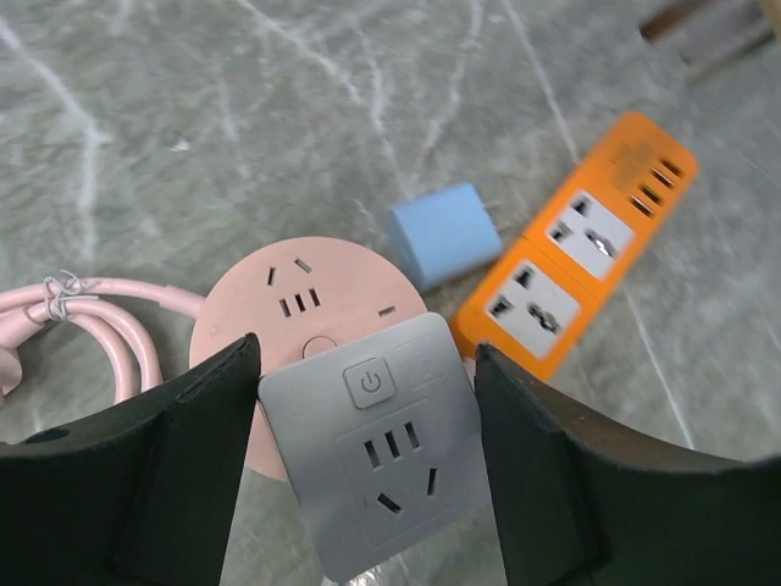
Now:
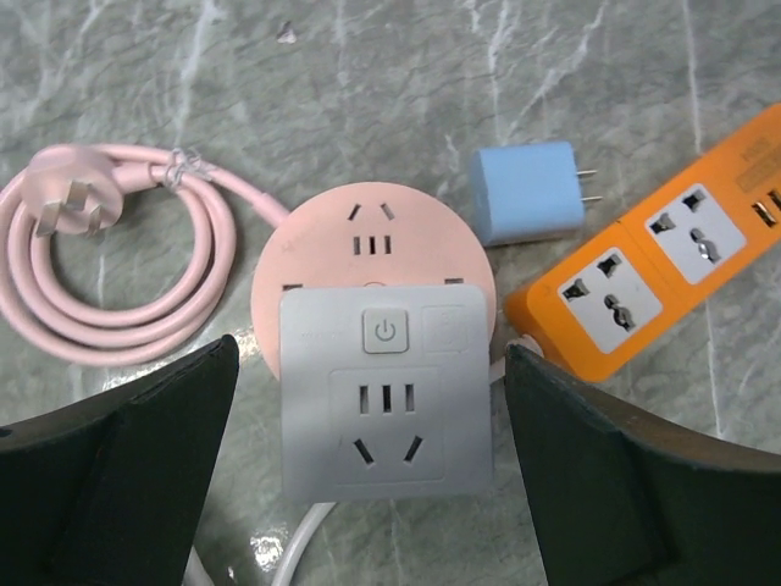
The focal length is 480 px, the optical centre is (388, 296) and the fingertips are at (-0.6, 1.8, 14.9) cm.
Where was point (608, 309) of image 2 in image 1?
[533, 317]
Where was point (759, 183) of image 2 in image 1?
[630, 181]
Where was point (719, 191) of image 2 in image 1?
[599, 193]
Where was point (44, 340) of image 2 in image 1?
out of view
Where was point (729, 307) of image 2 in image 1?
[643, 287]
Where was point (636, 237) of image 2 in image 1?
[541, 247]
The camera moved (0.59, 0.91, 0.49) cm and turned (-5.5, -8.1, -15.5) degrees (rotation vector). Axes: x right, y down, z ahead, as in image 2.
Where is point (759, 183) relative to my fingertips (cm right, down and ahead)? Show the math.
Match in image 1: (630, 181)
Lens distortion: small
Corrected for the turn = (630, 181) rotated by (5.5, 8.1, 15.5) degrees = (761, 206)
Disparity in y = 206 − 183 = 23 px
Pixels from centre = 206 − 296 = -90 px
Depth = (focal length × move down − pixels from centre × move ahead) / disparity = (480 × 0.91 − (-90) × 0.49) / 23 = (436.8 − (-44.1)) / 23 = 480.9 / 23 = 20.9 cm
Right of the camera ≈ 16.4 cm
Down from the camera ≈ -5.0 cm
Offset = (right, down, depth) − fingertips = (16.4, -5.0, 20.9) − (-0.6, 1.8, 14.9) = (17.0, -6.8, 6.0) cm
If I closed now, would that point be between the fingertips? no
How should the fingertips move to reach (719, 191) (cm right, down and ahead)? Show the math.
Match in image 1: (599, 193)
Lens distortion: too large to triangulate
Estimated depth ≈ 20.7 cm
Right of the camera ≈ 14.5 cm
Down from the camera ≈ -4.6 cm
Offset = (right, down, depth) − fingertips = (14.5, -4.6, 20.7) − (-0.6, 1.8, 14.9) = (15.1, -6.4, 5.8) cm
If I closed now, would that point be between the fingertips? no
